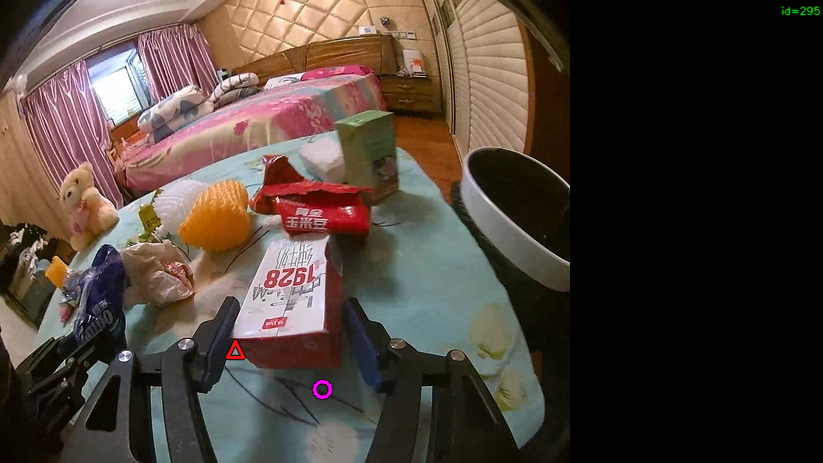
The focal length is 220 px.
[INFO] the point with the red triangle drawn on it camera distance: 126 millimeters
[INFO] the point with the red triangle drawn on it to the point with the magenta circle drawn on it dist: 59 millimeters
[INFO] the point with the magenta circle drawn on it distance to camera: 97 millimeters
